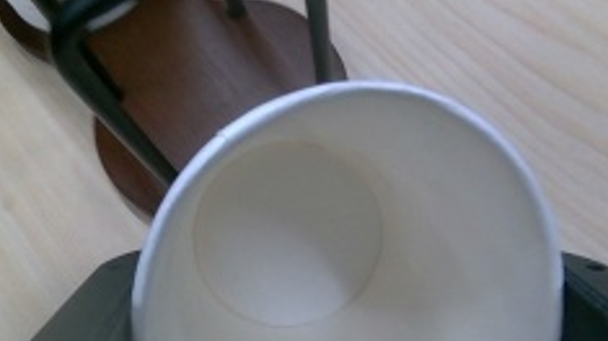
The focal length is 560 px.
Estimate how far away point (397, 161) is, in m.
0.11
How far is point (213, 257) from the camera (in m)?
0.15
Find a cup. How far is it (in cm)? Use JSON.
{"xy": [345, 316], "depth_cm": 15.1}
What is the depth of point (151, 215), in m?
0.22
